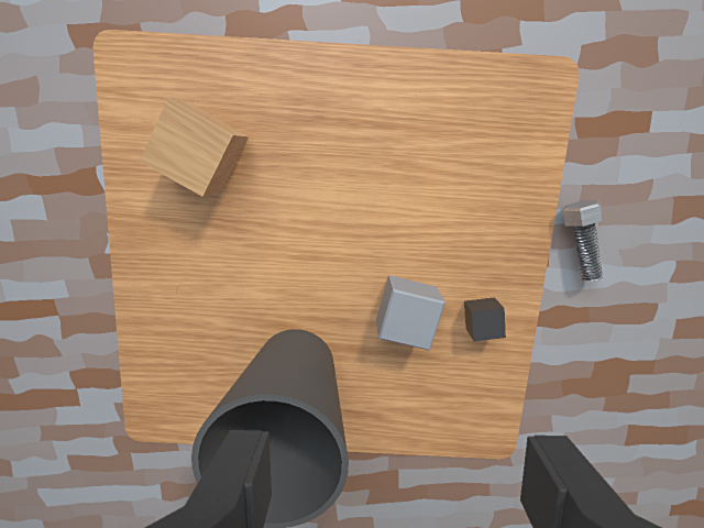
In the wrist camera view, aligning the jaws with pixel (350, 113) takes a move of 1.5 cm left and 9.8 cm up.
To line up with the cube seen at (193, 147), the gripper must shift left.
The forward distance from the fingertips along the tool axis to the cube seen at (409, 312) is 14.1 cm.
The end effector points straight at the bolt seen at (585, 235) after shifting 12.1 cm right and 3.0 cm up.
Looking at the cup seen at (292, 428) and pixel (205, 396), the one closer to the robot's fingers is the cup seen at (292, 428).
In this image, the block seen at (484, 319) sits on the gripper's right.
